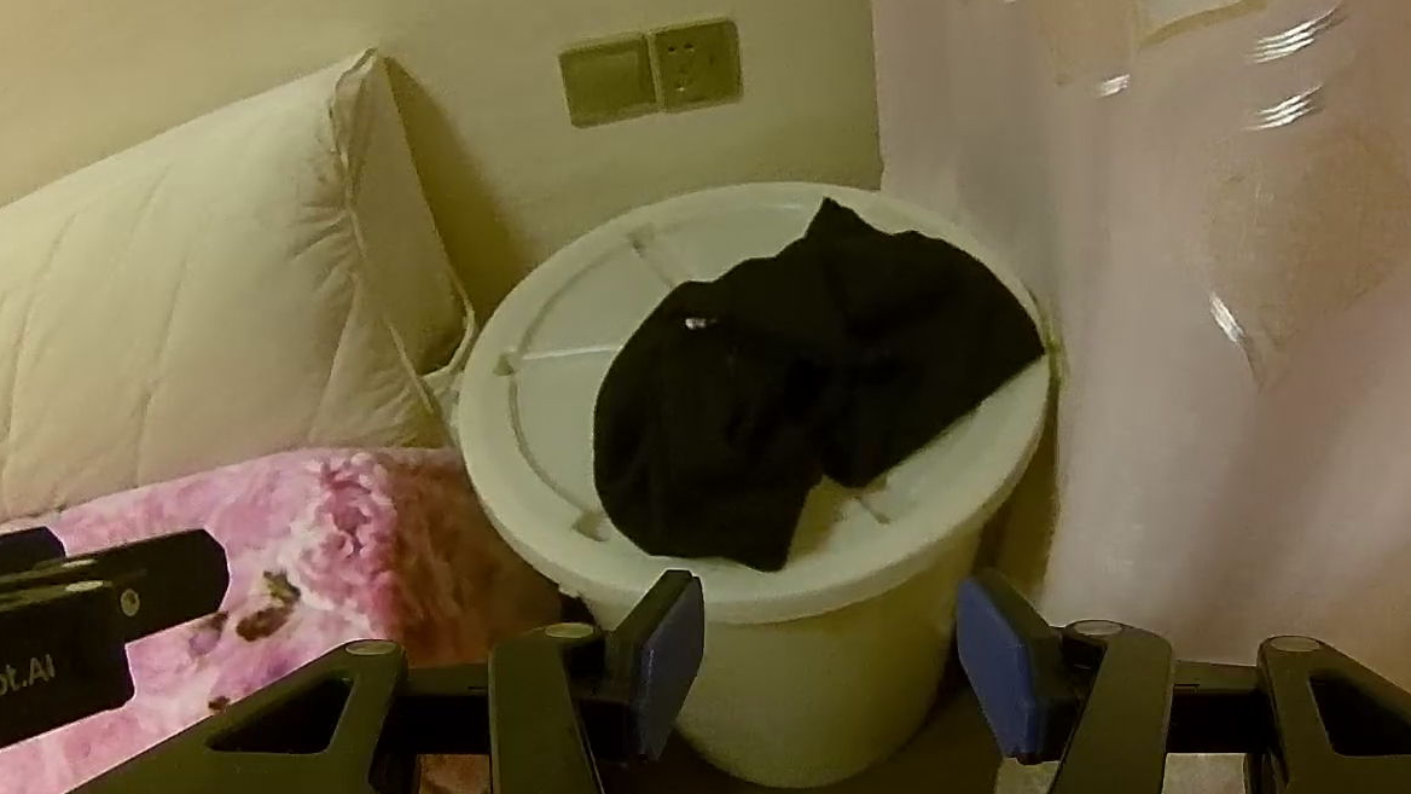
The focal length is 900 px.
**To reach the white bucket at pixel (x=825, y=656) in this image, which way should the black garment at pixel (x=825, y=357) go vertically?**
Down

**Considering only width, is the black garment at pixel (x=825, y=357) narrow enough to pass between fingers opened to 10 centimeters?**
No

